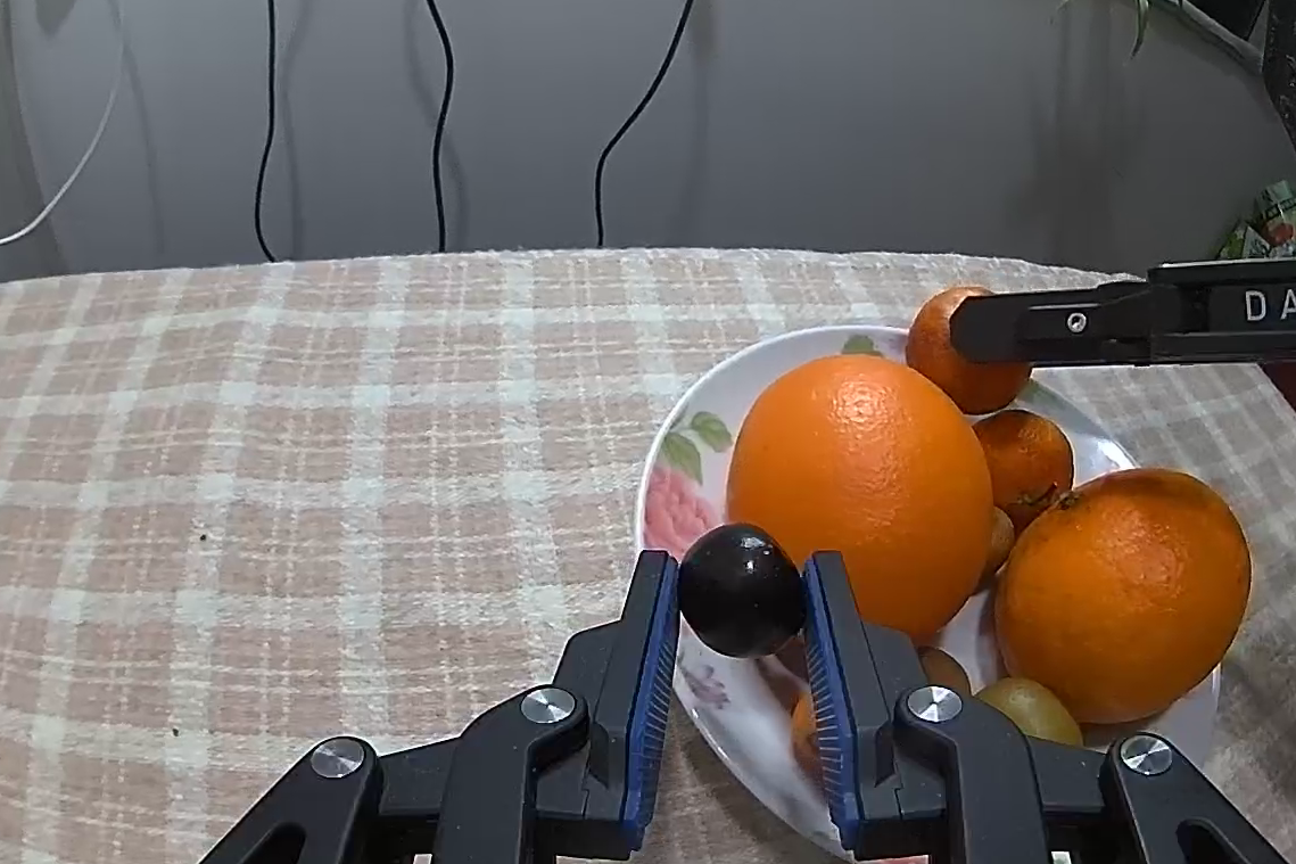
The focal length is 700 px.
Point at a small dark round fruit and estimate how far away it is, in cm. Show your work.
Location: (739, 583)
Edge pixels: (700, 540), (779, 646)
Apparent span = sqrt((779 - 700)^2 + (646 - 540)^2) = 132 px
True span: about 2.3 cm
Depth = focal length * true span / apparent span = 700 * 2.3 / 132 = 12.2 cm
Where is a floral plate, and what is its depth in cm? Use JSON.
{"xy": [739, 701], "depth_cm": 13.8}
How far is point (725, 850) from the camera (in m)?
0.135
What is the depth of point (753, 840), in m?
0.139
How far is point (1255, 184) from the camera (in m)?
0.655
